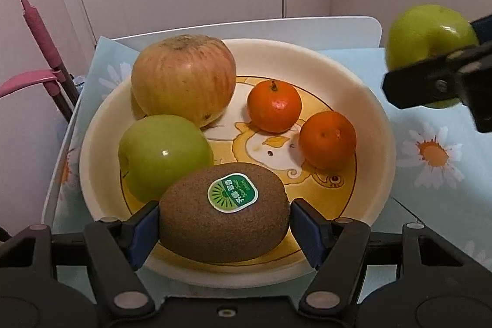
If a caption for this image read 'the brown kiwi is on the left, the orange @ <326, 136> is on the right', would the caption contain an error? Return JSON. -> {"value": "no"}
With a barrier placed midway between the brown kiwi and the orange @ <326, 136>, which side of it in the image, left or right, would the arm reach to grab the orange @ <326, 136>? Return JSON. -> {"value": "right"}
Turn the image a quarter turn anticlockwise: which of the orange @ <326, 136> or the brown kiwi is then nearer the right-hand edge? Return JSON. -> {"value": "the brown kiwi"}
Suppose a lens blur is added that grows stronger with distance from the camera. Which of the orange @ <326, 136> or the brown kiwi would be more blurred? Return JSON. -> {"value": "the orange"}
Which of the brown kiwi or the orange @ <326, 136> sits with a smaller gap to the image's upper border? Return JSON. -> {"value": "the orange"}
